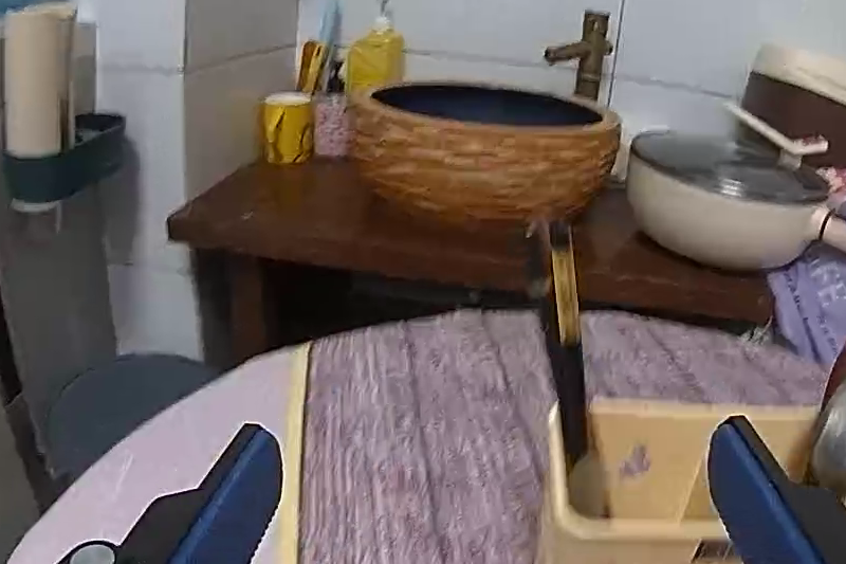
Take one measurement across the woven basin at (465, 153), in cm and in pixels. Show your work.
Real size ≈ 35.2 cm
Opposite edges: (351, 152), (615, 152)
Apparent size = 615 - 351 = 264 px
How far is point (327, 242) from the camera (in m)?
0.777
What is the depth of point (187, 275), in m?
0.891
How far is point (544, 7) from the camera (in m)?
1.096
